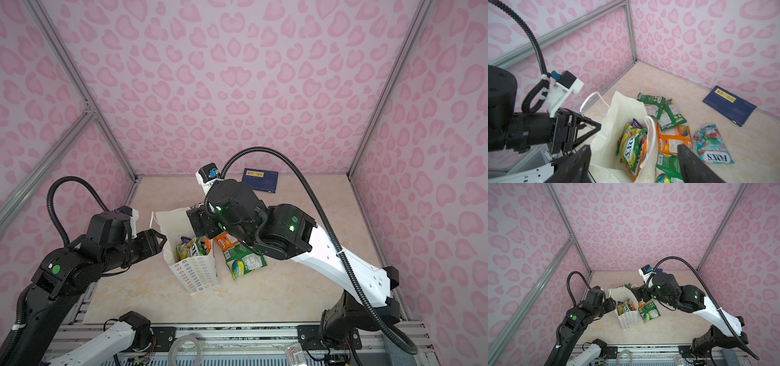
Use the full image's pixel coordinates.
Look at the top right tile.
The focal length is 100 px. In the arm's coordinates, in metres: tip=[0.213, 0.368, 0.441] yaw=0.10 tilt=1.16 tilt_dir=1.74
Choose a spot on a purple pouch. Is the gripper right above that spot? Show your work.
Purple pouch: at (636, 123)
Where the gripper would land: (648, 174)
Error right in the picture ≈ -0.033 m
Error up in the picture ≈ 0.161 m
Picture right, in the arm's axes = (cos(yaw), sin(yaw)) = (cos(0.10), sin(0.10)) = (0.995, 0.100)
Picture up, in the arm's axes = (-sin(yaw), cos(yaw)) = (-0.100, 0.995)
Move = error right * picture right + error up * picture up = -0.033 * (0.995, 0.100) + 0.161 * (-0.100, 0.995) = (-0.049, 0.157) m
Goal = tip + move = (0.213, 0.368) + (-0.049, 0.157) = (0.164, 0.525) m
Distance to move = sqrt((-0.049)^2 + 0.157^2) = 0.164 m
Lined up (within 0.02 m)? 0.164 >= 0.02, so no
